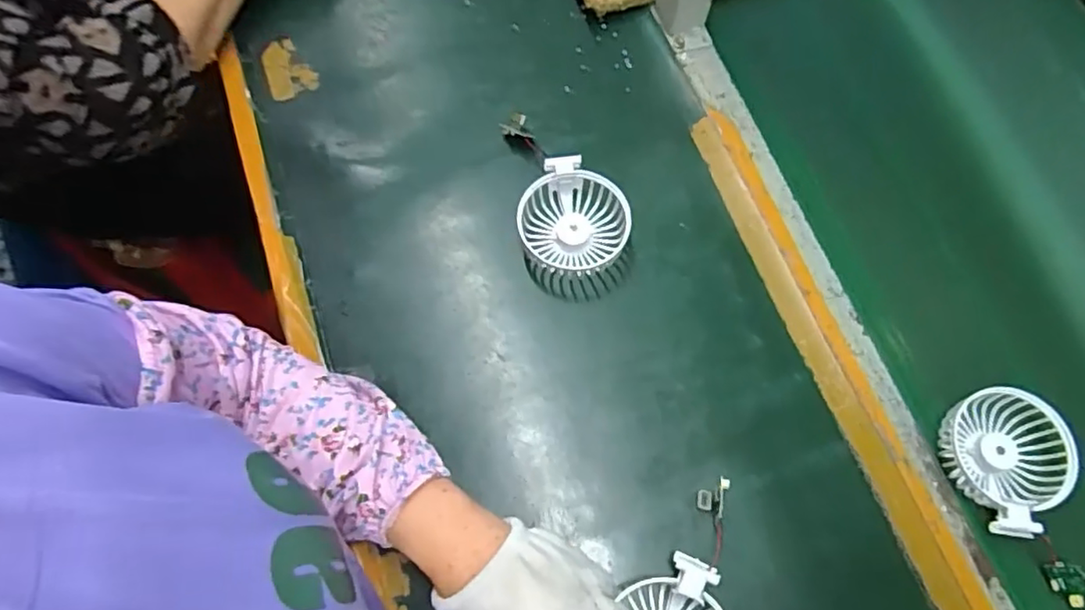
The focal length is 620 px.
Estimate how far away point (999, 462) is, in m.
0.448
